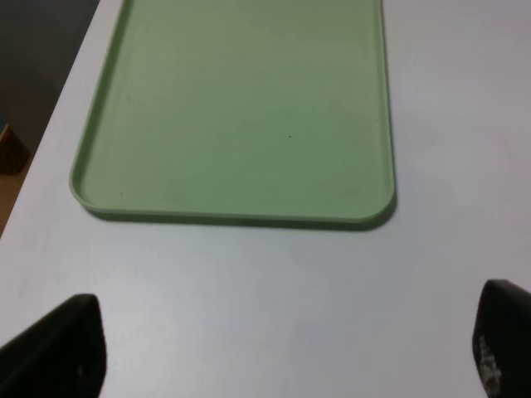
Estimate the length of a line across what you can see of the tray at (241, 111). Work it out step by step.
Actual size ≈ 25.9 cm
Opposite edges: (90, 113), (387, 113)
Size in the image = 387 − 90 = 297 px
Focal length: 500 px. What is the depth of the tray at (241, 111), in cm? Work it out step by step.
Depth = focal length × actual size / size in the image = 500 × 25.9 / 297 = 43.6 cm
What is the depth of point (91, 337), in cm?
10.2
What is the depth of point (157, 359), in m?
0.34
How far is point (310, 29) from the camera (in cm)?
50.1
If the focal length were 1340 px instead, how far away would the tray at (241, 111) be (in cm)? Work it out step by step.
Depth = focal length × actual size / size in the image = 1340 × 25.9 / 297 = 116.9 cm
